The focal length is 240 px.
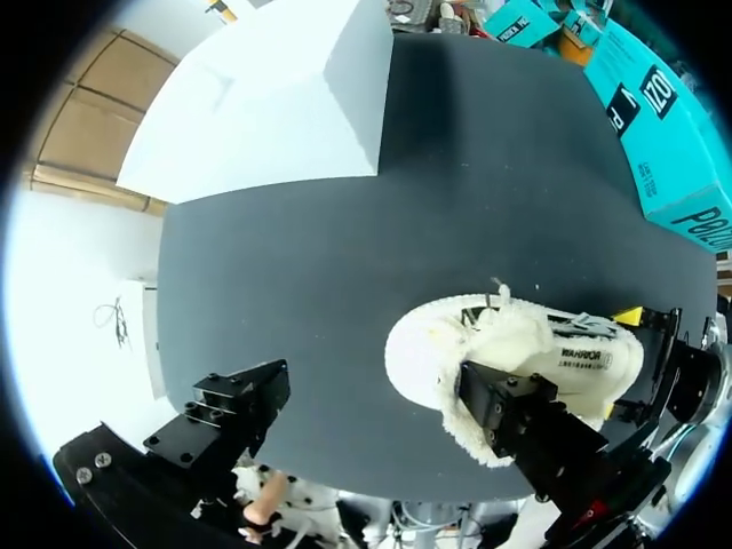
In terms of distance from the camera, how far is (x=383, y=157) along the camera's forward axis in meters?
0.229

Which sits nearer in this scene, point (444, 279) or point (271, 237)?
point (444, 279)

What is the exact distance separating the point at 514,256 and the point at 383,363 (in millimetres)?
160

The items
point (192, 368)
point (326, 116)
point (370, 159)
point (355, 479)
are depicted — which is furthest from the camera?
point (192, 368)

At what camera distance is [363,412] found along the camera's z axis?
22.4cm

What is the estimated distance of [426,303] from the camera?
21.6 cm

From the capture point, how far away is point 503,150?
202 mm

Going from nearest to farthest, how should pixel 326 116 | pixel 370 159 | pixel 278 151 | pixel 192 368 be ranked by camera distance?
pixel 326 116
pixel 278 151
pixel 370 159
pixel 192 368

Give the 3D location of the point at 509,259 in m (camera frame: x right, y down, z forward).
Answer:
(0.124, -0.023, 0.201)

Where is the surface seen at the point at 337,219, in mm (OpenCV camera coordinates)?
(-39, -65, 237)

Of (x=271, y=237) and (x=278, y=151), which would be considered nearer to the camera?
(x=278, y=151)

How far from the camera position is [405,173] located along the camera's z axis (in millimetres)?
224

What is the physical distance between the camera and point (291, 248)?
24.7cm

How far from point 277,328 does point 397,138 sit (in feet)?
0.806

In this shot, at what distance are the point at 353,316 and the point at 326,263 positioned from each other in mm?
59

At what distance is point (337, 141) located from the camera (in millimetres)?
167

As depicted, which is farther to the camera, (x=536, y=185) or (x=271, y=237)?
(x=271, y=237)

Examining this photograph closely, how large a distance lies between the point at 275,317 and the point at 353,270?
0.105 m

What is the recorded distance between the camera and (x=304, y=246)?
243 mm

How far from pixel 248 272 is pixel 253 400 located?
219mm

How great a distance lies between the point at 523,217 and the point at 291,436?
0.358m

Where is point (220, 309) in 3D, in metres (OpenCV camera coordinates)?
(-0.207, 0.034, 0.269)

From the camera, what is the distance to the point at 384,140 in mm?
230
